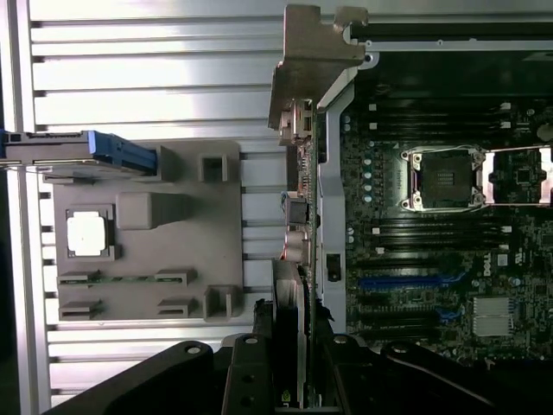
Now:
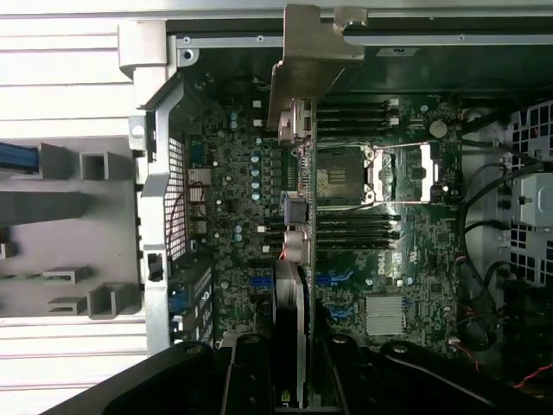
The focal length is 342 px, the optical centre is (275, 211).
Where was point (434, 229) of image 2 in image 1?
[539, 231]
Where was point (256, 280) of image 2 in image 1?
[367, 282]
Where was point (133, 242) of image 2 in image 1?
[238, 244]
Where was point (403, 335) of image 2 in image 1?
[508, 336]
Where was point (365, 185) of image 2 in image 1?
[473, 187]
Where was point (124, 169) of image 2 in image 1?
[233, 170]
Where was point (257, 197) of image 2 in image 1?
[369, 199]
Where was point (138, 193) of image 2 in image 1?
[244, 195]
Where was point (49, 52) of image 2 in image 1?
[157, 56]
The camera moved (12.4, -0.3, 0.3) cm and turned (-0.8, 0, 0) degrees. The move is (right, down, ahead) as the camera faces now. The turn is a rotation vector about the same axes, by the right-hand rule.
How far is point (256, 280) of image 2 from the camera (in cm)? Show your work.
In image 1: (367, 282)
Lens distortion: small
Without the rotation = (367, 282) rotated by (0.8, 0, 0) degrees = (367, 277)
Shift in x = 367 − 256 = 111 px
Pixels from centre = 367 − 275 = 92 px
Depth = (focal length × move right − pixels from centre × move ahead) ÷ shift = (342 × 12.4 − 92 × 0.3) ÷ 111 = (4240.8 − 27.6) ÷ 111 = 4213.2 ÷ 111 = 38.0 cm
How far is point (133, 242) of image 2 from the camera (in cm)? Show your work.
In image 1: (238, 244)
Lens distortion: small
Without the rotation = (238, 244) rotated by (0.8, 0, 0) degrees = (238, 239)
Shift in x = 238 − 133 = 105 px
Pixels from centre = 238 − 275 = -37 px
Depth = (focal length × move right − pixels from centre × move ahead) ÷ shift = (342 × 12.4 − (-37) × 0.3) ÷ 105 = (4240.8 − (-11.1)) ÷ 105 = 4251.9 ÷ 105 = 40.5 cm
